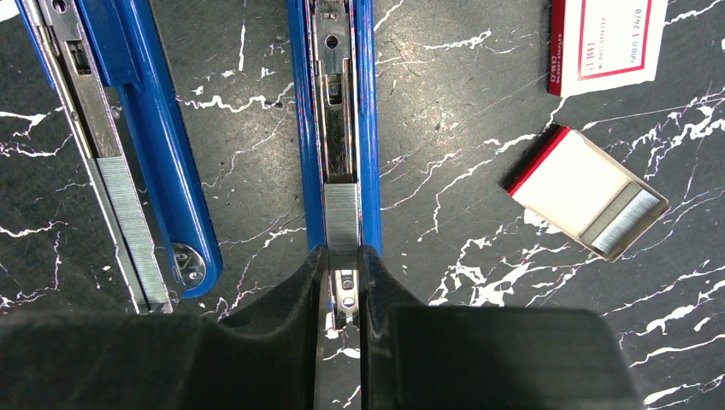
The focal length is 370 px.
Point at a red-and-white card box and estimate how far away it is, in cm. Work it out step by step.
Location: (605, 30)
Edges: (551, 48), (659, 48)
Span in the image = 659 - 551 = 108 px
Physical span ≈ 4.1 cm
Distance = focal length × physical span / span in the image = 370 × 4.1 / 108 = 14.0 cm
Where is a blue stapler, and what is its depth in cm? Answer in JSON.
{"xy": [94, 36], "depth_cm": 11.8}
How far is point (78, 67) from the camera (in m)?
0.123
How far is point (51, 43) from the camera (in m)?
0.120
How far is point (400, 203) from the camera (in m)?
0.181
